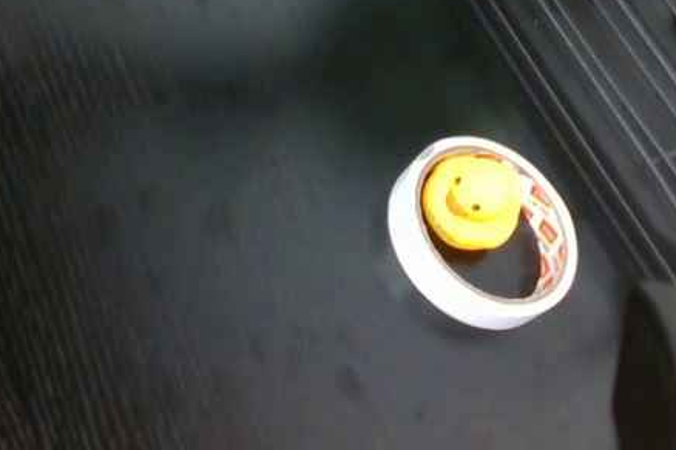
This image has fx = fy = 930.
- Can I get the width of the tape roll at (x=482, y=310)?
- 93 mm
